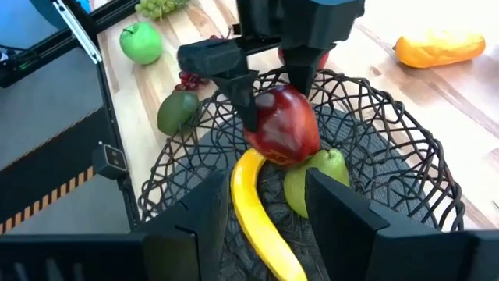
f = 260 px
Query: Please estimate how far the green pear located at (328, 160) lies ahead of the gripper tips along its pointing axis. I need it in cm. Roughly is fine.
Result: Roughly 15 cm
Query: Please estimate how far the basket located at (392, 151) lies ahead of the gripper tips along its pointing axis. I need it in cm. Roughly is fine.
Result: Roughly 22 cm
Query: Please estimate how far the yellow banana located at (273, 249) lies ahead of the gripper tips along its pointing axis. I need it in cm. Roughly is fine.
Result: Roughly 13 cm
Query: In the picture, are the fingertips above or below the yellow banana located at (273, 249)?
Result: Above
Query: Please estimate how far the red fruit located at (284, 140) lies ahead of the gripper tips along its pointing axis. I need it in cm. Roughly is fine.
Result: Roughly 15 cm
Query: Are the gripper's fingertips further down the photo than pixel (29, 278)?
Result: No
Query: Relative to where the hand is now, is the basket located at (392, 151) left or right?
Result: Right
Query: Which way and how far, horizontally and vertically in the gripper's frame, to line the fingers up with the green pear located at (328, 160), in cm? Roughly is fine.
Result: 7 cm right; 6 cm down
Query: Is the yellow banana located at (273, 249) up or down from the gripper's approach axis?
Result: Down
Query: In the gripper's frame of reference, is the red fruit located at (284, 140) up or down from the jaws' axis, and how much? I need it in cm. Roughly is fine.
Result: 4 cm down
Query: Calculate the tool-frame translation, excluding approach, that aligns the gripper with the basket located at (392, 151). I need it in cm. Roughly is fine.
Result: 18 cm right; 8 cm down
